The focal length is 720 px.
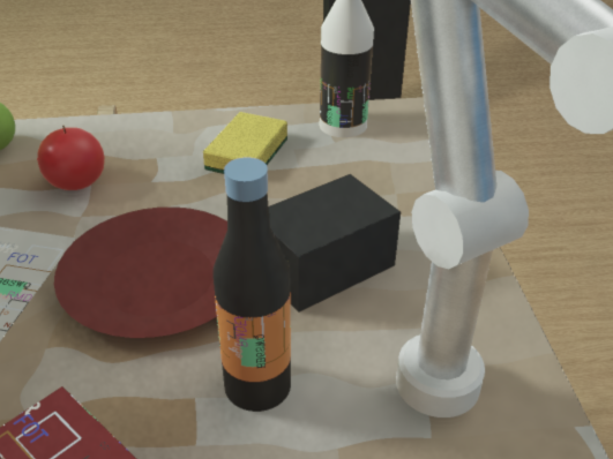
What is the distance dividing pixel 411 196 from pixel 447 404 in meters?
0.33

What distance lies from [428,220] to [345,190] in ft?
0.80

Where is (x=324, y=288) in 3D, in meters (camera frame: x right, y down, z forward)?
(0.019, 0.060, 0.718)

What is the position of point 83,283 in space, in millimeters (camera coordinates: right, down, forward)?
(-228, 55, 730)

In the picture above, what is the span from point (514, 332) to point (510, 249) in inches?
54.54

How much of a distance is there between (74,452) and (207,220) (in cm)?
36.5

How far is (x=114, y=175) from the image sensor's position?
0.90 m

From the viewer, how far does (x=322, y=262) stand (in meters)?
0.69

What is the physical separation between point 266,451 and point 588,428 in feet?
0.90

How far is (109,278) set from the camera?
74.5 cm

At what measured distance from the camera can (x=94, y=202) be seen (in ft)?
2.81

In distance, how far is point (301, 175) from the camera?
90.5 cm

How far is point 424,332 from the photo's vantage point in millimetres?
590

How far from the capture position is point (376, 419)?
2.011 ft

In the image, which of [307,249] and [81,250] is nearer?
[307,249]

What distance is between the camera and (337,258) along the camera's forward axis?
70.4 cm

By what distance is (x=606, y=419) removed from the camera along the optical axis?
157.4 cm

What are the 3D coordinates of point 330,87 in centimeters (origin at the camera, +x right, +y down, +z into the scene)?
(3.1, -18.5, 93.9)

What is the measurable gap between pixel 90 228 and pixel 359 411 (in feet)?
1.20
